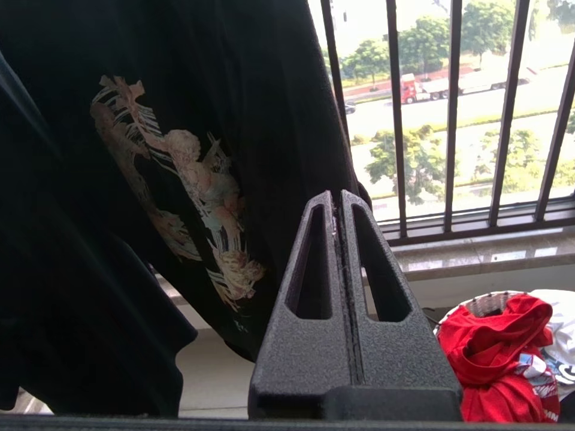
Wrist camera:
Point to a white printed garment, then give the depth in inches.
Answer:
<566, 335>, 32.1 in
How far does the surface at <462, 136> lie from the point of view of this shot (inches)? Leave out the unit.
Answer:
38.4
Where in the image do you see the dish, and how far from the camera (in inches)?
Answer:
Dish not visible
